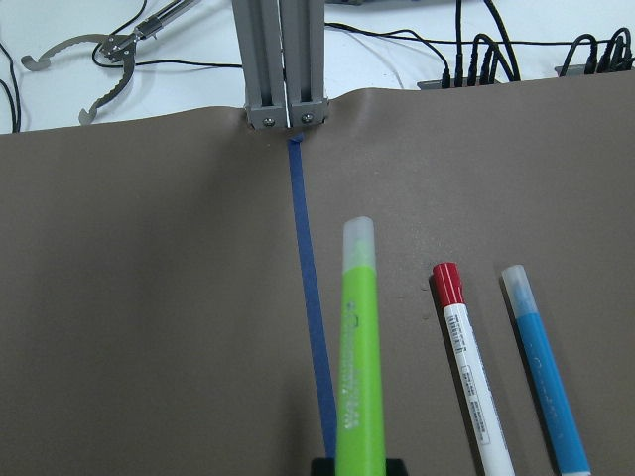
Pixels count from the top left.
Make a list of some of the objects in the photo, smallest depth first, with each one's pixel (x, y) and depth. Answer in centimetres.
- blue marker: [571, 459], 25.5 cm
- aluminum profile post: [257, 22], 31.4 cm
- aluminum profile post: [302, 21], 31.9 cm
- metal clamp: [121, 49], 58.7 cm

